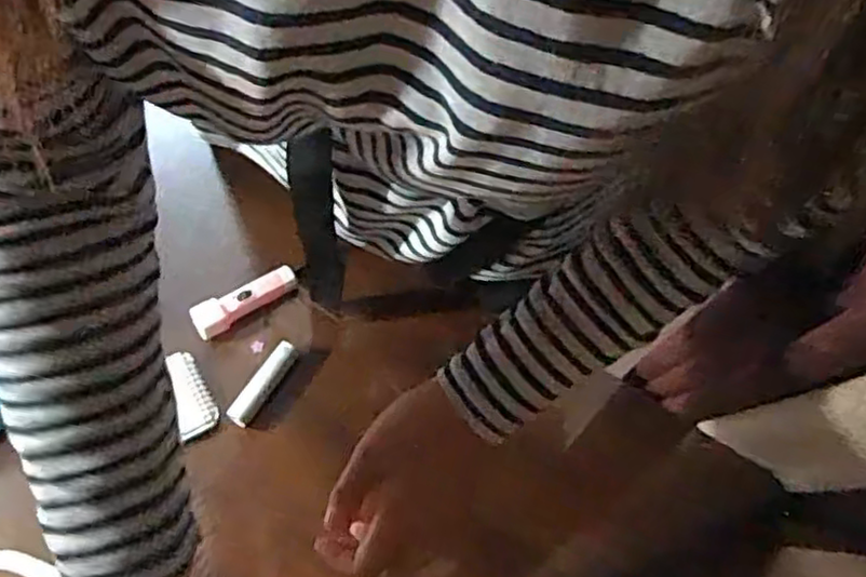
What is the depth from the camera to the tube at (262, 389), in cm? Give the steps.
Edges: (294, 344), (233, 424)
Real size parallel to the image plane ≈ 8.0 cm
Size in pixels = √((294 - 233)² + (424 - 344)²) = 101 px
Focal length ≈ 750 px
Distance from the camera = focal length · real size / size in pixels = 750 · 8.0 / 101 = 59.4 cm
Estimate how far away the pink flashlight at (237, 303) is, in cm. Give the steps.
Edges: (194, 328), (298, 281)
Real size parallel to the image plane ≈ 9.4 cm
Size in pixels = √((298 - 194)² + (328 - 281)²) = 114 px
Distance from the camera = focal length · real size / size in pixels = 750 · 9.4 / 114 = 61.8 cm
